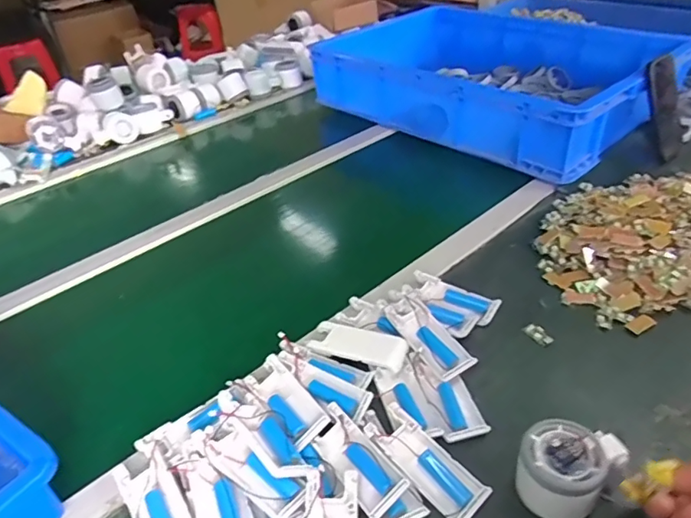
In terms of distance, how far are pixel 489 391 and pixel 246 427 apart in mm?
222

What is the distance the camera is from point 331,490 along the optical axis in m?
0.399

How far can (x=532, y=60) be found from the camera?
104.1 cm

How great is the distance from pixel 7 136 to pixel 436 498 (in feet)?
3.276

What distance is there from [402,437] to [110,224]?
87.2cm

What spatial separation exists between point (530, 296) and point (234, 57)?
3.322 feet

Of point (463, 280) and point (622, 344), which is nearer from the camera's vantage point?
point (622, 344)

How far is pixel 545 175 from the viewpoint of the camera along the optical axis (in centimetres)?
74.4

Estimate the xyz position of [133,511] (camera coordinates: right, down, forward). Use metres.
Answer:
(-0.167, 0.199, 0.399)

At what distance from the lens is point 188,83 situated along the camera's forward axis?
1106 mm

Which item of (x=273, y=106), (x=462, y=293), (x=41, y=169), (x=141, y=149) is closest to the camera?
(x=462, y=293)

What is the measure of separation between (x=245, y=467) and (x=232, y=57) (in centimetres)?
111.5

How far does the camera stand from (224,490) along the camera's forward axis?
0.395 m

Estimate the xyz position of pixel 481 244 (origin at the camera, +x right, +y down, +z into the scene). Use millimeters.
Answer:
(176, -18, 656)

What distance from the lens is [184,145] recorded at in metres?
1.075

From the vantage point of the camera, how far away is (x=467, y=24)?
3.688 ft

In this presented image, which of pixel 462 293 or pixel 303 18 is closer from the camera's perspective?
pixel 462 293

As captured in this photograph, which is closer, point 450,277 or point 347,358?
point 347,358

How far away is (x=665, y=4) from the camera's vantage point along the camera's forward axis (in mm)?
1158

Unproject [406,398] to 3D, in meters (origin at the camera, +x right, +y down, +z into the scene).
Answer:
(0.056, 0.128, 0.464)

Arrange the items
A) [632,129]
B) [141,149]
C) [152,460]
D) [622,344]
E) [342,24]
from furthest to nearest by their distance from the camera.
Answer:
1. [342,24]
2. [141,149]
3. [632,129]
4. [622,344]
5. [152,460]

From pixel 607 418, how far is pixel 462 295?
7.36 inches

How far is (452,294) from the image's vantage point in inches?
22.17
